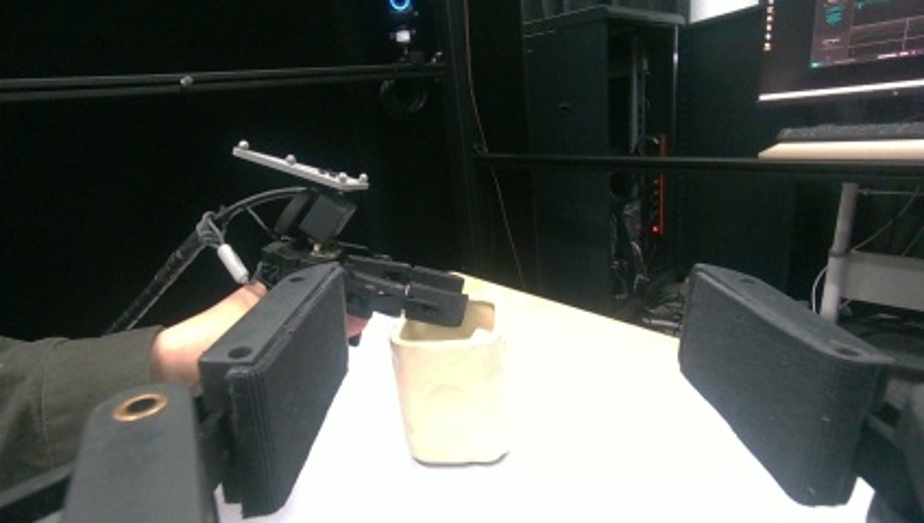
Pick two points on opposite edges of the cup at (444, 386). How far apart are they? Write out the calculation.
Real size ≈ 7.9 cm
Edge pixels: (399, 393), (509, 377)
Size in the image = √((509 - 399)² + (393 - 377)²) = 111 px
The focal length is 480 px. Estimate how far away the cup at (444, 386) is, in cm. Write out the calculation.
Depth = focal length × real size / size in the image = 480 × 7.9 / 111 = 34.2 cm
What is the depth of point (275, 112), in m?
1.201
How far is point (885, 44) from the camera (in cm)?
119.8
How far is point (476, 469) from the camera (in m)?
0.353
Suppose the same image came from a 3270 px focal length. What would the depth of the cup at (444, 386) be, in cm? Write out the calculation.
Depth = focal length × real size / size in the image = 3270 × 7.9 / 111 = 232.7 cm
